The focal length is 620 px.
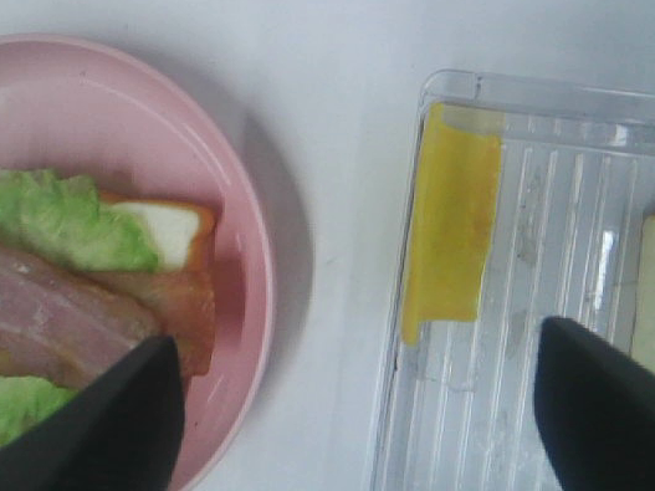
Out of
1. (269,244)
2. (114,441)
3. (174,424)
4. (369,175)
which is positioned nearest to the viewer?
(114,441)

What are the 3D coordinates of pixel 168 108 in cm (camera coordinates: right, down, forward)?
(-6.8, -5.9, 26.6)

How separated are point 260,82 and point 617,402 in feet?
0.721

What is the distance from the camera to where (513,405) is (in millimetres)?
274

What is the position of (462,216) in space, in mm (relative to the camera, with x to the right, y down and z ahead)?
(58, -12, 262)

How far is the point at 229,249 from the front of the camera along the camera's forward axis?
275 mm

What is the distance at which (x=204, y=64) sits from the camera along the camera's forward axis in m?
0.276

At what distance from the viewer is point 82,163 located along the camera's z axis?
0.923 ft

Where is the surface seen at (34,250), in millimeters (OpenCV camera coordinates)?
(-122, 2, 265)

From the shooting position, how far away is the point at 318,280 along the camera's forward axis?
0.280m

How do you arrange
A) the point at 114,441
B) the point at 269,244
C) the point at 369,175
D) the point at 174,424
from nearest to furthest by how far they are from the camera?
1. the point at 114,441
2. the point at 174,424
3. the point at 269,244
4. the point at 369,175

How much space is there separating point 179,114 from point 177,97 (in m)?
0.018

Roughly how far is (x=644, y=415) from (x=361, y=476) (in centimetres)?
21.8

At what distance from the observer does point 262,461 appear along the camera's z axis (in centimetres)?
28.9

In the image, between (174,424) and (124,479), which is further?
(174,424)

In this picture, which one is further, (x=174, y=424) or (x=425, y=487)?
(x=425, y=487)

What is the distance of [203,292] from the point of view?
0.254 metres

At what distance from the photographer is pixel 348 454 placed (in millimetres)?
284

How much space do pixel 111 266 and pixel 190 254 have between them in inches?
1.28

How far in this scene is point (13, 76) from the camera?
0.272 m

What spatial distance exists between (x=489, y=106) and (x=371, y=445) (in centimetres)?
15.8

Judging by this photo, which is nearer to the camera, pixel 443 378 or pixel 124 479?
pixel 124 479

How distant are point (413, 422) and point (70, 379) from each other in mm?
145
